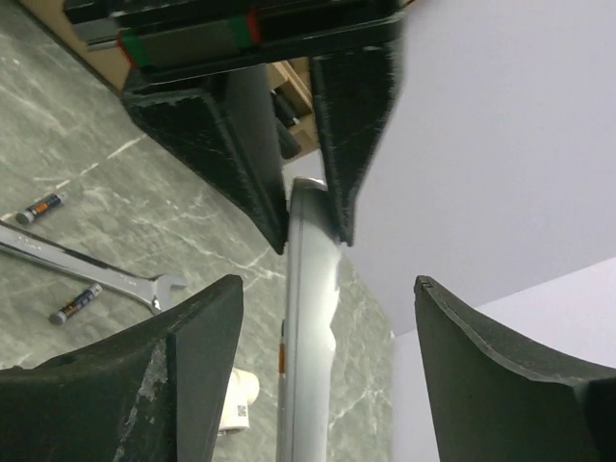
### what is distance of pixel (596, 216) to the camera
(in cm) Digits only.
72.5

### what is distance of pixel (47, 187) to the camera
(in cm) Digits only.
34.6

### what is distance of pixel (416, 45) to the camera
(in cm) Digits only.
65.4

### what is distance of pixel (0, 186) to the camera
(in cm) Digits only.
31.4

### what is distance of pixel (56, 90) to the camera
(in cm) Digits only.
39.3

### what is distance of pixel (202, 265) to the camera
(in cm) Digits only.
46.5

